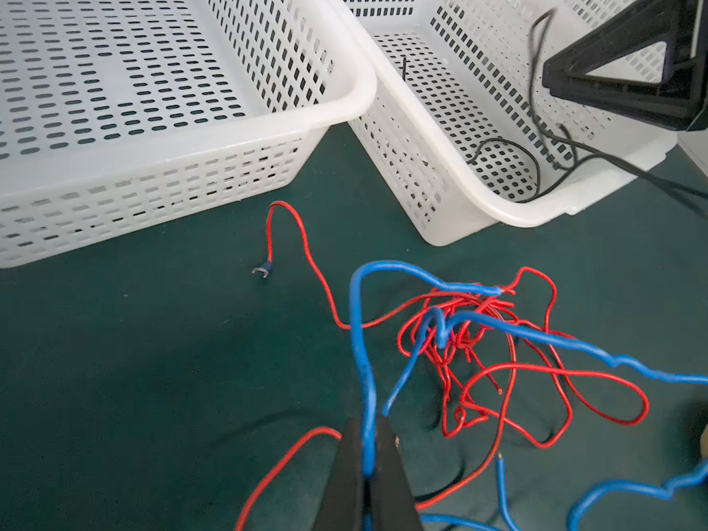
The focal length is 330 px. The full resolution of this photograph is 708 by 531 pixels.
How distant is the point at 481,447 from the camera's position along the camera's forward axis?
22.5 centimetres

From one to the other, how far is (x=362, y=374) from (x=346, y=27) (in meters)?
0.208

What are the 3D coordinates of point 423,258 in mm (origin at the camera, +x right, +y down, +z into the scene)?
(60, -6, 278)

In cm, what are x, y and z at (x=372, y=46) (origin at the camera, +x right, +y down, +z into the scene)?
(1.2, -13.2, 20.6)

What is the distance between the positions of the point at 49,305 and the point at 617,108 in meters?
0.351

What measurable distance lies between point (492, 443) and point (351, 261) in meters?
0.156

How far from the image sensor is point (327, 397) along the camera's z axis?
214mm

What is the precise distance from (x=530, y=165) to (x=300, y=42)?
275mm

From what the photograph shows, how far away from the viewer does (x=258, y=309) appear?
0.226 metres

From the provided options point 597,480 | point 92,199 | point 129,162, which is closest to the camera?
point 129,162

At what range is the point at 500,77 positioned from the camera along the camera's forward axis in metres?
0.375

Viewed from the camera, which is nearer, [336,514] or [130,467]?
[336,514]

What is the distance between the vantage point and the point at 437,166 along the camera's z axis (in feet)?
0.682

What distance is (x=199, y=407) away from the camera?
0.637 feet

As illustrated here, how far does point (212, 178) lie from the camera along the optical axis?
19.6 centimetres

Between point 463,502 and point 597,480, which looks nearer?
point 463,502

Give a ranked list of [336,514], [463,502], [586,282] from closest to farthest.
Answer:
[336,514], [463,502], [586,282]

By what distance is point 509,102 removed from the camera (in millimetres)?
373

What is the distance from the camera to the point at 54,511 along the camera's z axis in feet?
0.532

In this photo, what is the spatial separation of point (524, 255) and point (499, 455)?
0.549ft

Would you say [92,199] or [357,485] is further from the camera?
[92,199]

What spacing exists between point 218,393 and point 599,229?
0.399 m

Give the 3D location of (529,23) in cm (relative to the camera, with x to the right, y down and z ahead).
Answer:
(18.9, -24.3, 34.0)
